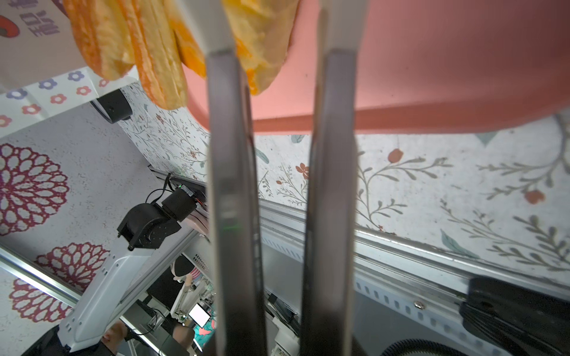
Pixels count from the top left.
For the fingers to line up with the pink tray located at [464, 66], the hand should shift 7.4 cm right.
The approach depth from the fingertips to the pink tray is about 2.7 cm.
Relative to where the jaws point in the wrist view, the pink tray is 8.8 cm up.
